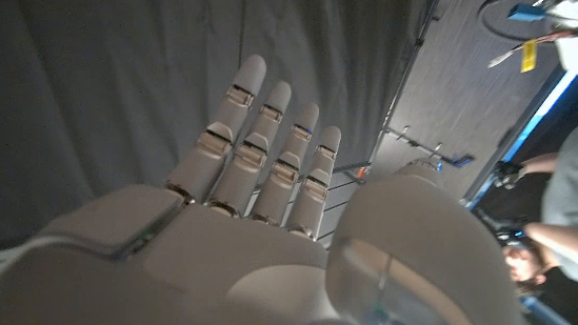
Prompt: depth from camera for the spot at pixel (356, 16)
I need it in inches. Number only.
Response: 27.6

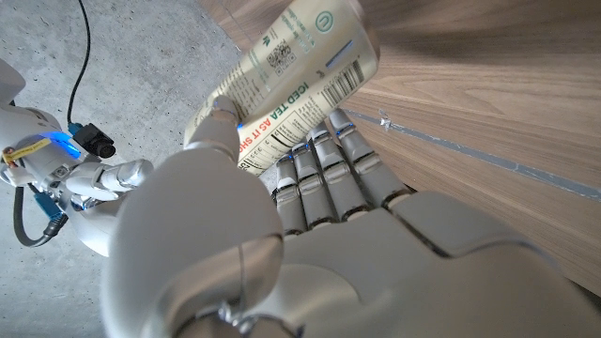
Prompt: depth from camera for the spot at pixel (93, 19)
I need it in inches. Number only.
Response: 23.6

